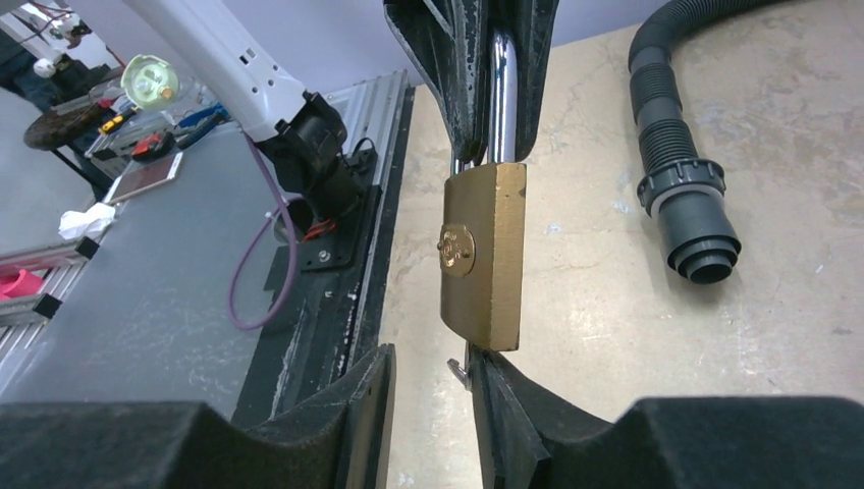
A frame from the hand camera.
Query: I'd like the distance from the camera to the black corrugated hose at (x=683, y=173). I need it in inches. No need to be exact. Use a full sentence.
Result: Relative to the camera, the black corrugated hose at (x=683, y=173) sits at a depth of 14 in.
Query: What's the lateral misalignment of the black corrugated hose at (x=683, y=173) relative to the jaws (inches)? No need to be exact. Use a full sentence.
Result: The TCP must translate sideways to align with the black corrugated hose at (x=683, y=173), by 8 in right.
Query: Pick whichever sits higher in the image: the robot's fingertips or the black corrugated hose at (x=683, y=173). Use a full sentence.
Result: The black corrugated hose at (x=683, y=173) is higher in the image.
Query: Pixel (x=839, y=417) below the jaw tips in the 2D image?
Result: Yes.
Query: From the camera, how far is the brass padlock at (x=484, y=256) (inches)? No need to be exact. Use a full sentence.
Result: As far as I can tell, the brass padlock at (x=484, y=256) is 5 in from the camera.
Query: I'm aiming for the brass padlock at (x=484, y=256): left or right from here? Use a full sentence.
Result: To center on the brass padlock at (x=484, y=256), the arm must translate right.
